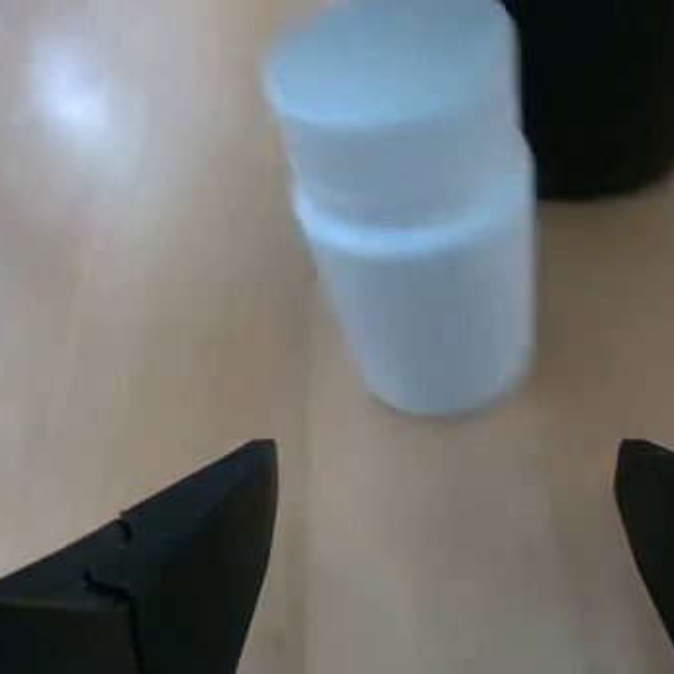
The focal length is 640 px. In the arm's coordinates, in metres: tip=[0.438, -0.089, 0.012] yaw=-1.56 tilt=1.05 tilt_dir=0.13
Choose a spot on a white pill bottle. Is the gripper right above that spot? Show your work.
White pill bottle: pixel (390, 87)
Where the gripper would land: (457, 510)
Offset right in the image ≈ 0.000 m
Offset up in the image ≈ 0.026 m
Image right, in the arm's axes = (cos(yaw), sin(yaw)) = (cos(-1.56), sin(-1.56)) = (0.011, -1.000)
Image up, in the arm's axes = (-sin(yaw), cos(yaw)) = (1.000, 0.011)
Move = offset right × image right + offset up × image up = 0.000 × (0.011, -1.000) + 0.026 × (1.000, 0.011) = (0.026, 0.000) m
Goal = tip + move = (0.438, -0.089) + (0.026, 0.000) = (0.464, -0.089) m
Length of the move = √(0.026² + 0.000²) = 0.026 m
Lined up (within 0.02 m)? 0.026 ≥ 0.02, so no
